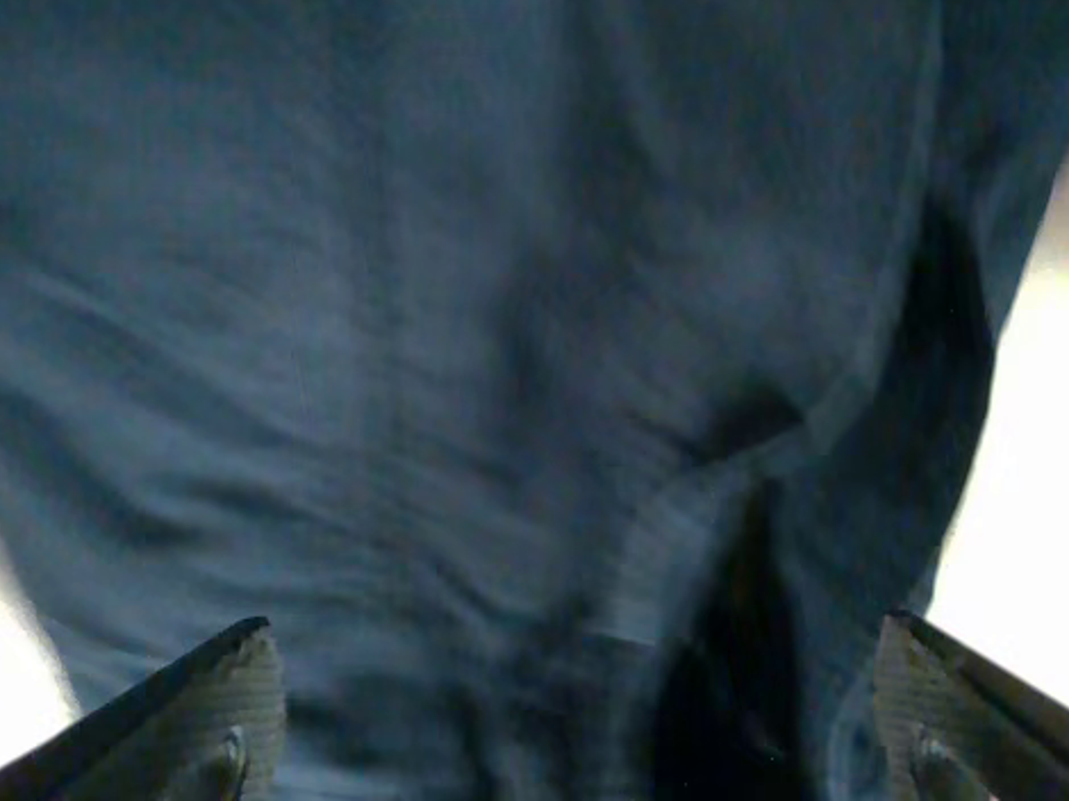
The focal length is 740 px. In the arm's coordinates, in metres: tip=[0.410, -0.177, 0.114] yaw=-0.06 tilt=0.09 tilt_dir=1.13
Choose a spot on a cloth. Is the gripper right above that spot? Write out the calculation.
Cloth: at (412, 267)
Spot straight below the gripper: (569, 353)
Gap right in the image ≈ -0.043 m
Gap up in the image ≈ 0.024 m
Image right, in the arm's axes = (cos(yaw), sin(yaw)) = (cos(-0.06), sin(-0.06)) = (0.998, -0.060)
Image up, in the arm's axes = (-sin(yaw), cos(yaw)) = (0.060, 0.998)
Move = gap right · image right + gap up · image up = -0.043 · (0.998, -0.060) + 0.024 · (0.060, 0.998) = (-0.041, 0.027) m
Goal = tip + move = (0.410, -0.177) + (-0.041, 0.027) = (0.369, -0.150) m
Distance to move = √((-0.041)² + 0.027²) = 0.049 m
Lined up (within 0.02 m)? 0.049 ≥ 0.02, so no
